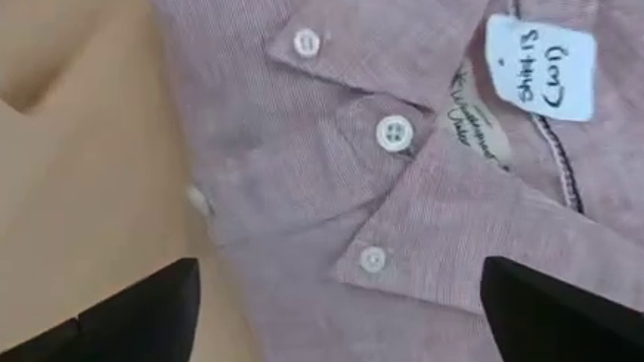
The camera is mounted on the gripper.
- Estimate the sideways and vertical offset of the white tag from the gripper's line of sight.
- Right 3.3 inches / up 1.5 inches.
